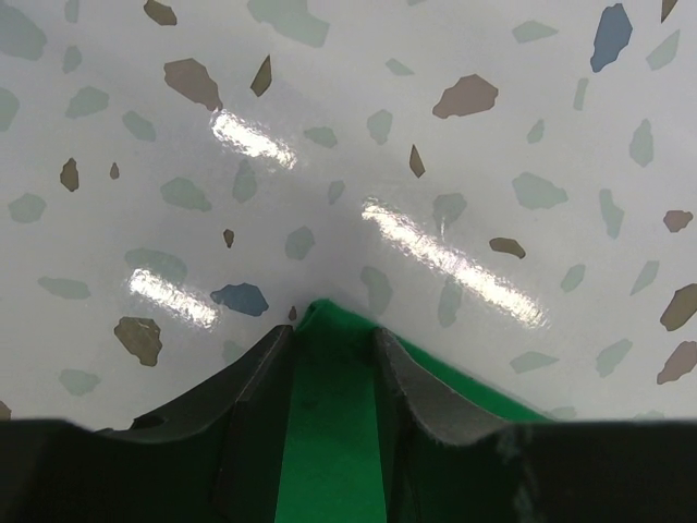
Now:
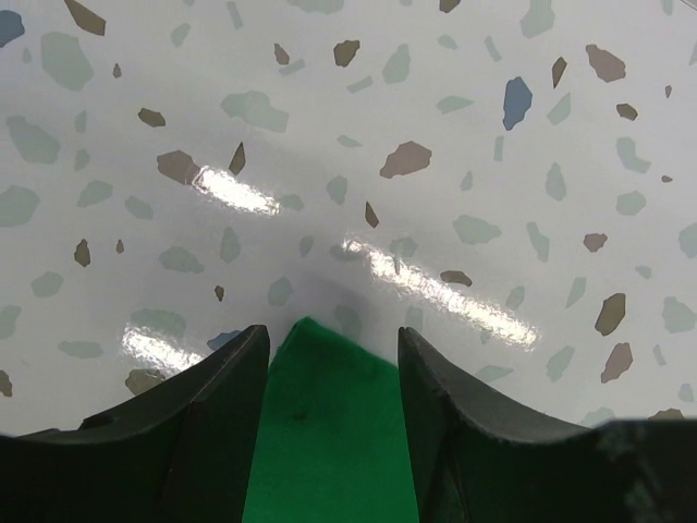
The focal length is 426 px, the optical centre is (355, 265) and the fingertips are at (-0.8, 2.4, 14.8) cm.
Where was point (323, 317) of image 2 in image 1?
[346, 280]
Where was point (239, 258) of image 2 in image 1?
[254, 199]
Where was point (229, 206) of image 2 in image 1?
[247, 135]
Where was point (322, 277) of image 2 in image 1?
[351, 231]
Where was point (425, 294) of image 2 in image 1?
[468, 263]
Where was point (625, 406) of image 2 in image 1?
[680, 412]
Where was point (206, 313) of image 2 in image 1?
[211, 260]
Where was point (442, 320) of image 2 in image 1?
[485, 295]
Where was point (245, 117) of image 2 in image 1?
[276, 24]
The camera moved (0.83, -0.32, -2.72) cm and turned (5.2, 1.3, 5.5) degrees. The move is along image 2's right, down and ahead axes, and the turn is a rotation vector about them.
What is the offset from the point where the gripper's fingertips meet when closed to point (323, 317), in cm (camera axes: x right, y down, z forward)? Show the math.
In image 1: (346, 280)
Lens distortion: small
Corrected for the turn = (346, 280) rotated by (-5.2, -1.3, -5.5) degrees = (340, 320)
Shift in x = 340 − 323 = 17 px
Pixels from centre = 340 − 355 = -15 px
Depth = (focal length × move right − pixels from centre × move ahead) ÷ shift = (426 × 0.83 − (-15) × (-2.72)) ÷ 17 = (353.58 − 40.8) ÷ 17 = 312.78 ÷ 17 = 18.4 cm
Right of the camera = (x − centre x) × depth ÷ focal length = (323 − 355) × 18.4 ÷ 426 = -1.4 cm
Down from the camera = (y − centre y) × depth ÷ focal length = (317 − 265) × 18.4 ÷ 426 = 2.2 cm
Offset = (right, down, depth) − fingertips = (-1.4, 2.2, 18.4) − (-0.8, 2.4, 14.8) = (-0.6, -0.2, 3.6) cm
Is that point where the fingertips would close? no
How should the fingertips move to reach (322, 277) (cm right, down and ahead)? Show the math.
In image 1: (351, 231)
Lens distortion: small
Corrected for the turn = (351, 231) rotated by (-5.2, -1.3, -5.5) degrees = (340, 271)
Shift in x = 340 − 322 = 18 px
Pixels from centre = 340 − 355 = -15 px
Depth = (focal length × move right − pixels from centre × move ahead) ÷ shift = (426 × 0.83 − (-15) × (-2.72)) ÷ 18 = (353.58 − 40.8) ÷ 18 = 312.78 ÷ 18 = 17.4 cm
Right of the camera = (x − centre x) × depth ÷ focal length = (322 − 355) × 17.4 ÷ 426 = -1.3 cm
Down from the camera = (y − centre y) × depth ÷ focal length = (277 − 265) × 17.4 ÷ 426 = 0.5 cm
Offset = (right, down, depth) − fingertips = (-1.3, 0.5, 17.4) − (-0.8, 2.4, 14.8) = (-0.5, -1.9, 2.6) cm
Is that point where the fingertips would close? no
